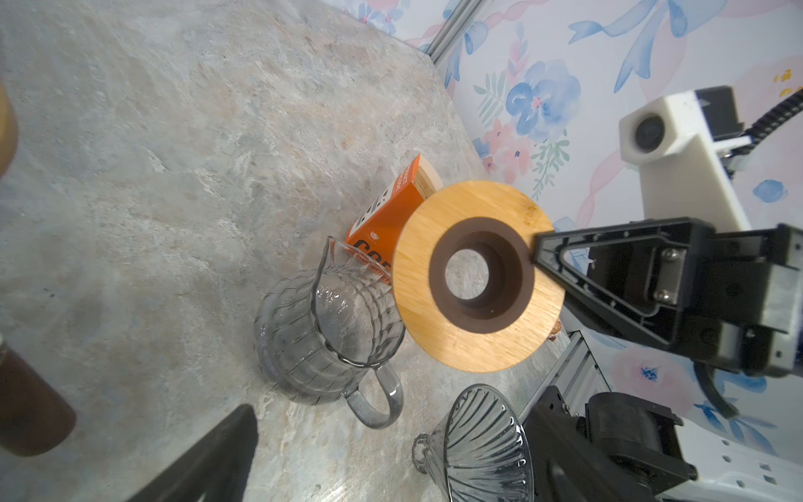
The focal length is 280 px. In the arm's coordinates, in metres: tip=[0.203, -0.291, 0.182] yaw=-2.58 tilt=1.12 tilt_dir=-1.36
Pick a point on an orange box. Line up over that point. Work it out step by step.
Orange box: pixel (377, 227)
Where the gripper would land: (260, 431)
Error right in the image ~ 0.062 m
Error up in the image ~ 0.170 m
Image right, in the arm's axes = (cos(yaw), sin(yaw)) = (cos(-2.58), sin(-2.58)) = (-0.846, -0.533)
Image up, in the arm's axes = (-sin(yaw), cos(yaw)) = (0.533, -0.846)
Move = error right * image right + error up * image up = 0.062 * (-0.846, -0.533) + 0.170 * (0.533, -0.846) = (0.038, -0.177) m
Goal = tip + move = (0.203, -0.291) + (0.038, -0.177) = (0.241, -0.468) m
Distance to move = sqrt(0.038**2 + (-0.177)**2) = 0.181 m
Lined up already (within 0.02 m)? 0.181 >= 0.02, so no
